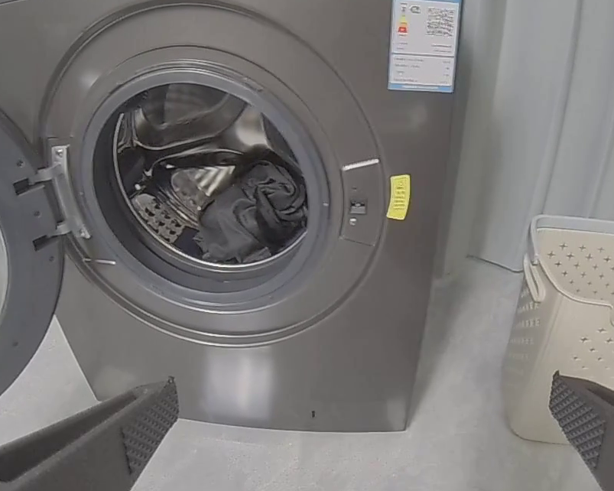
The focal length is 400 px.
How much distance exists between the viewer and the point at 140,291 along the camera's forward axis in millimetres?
571

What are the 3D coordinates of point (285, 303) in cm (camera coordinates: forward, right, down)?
(54.1, -2.9, 7.8)

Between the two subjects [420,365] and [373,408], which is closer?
[373,408]

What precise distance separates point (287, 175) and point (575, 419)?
61.7cm

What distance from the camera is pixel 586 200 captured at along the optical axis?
940 millimetres

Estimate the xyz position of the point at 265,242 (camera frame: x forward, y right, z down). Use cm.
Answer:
(64.7, -6.7, -0.4)

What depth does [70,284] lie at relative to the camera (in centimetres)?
57.4

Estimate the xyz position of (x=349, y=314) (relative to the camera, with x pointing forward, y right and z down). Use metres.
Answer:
(0.537, 0.055, 0.094)

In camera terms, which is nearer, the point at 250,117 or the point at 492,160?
the point at 250,117

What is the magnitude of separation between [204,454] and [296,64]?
658 millimetres

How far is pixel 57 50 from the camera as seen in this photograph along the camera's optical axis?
15.37 inches

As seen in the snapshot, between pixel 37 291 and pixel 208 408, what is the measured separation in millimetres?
354

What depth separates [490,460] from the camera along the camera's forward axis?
63.0cm

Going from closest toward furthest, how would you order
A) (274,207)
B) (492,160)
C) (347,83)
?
(347,83)
(274,207)
(492,160)

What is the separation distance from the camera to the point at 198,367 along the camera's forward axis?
2.068ft

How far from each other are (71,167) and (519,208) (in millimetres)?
1026

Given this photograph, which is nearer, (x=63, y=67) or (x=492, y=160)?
(x=63, y=67)

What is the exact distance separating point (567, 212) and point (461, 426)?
0.693 meters

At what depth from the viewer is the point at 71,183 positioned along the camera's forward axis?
0.492 m

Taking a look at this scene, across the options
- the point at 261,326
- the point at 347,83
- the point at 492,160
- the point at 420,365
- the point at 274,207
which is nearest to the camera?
the point at 347,83

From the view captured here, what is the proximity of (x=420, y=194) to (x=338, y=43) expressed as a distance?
0.621 feet

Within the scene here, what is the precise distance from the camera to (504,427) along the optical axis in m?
0.678

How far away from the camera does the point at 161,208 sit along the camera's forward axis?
31.11 inches
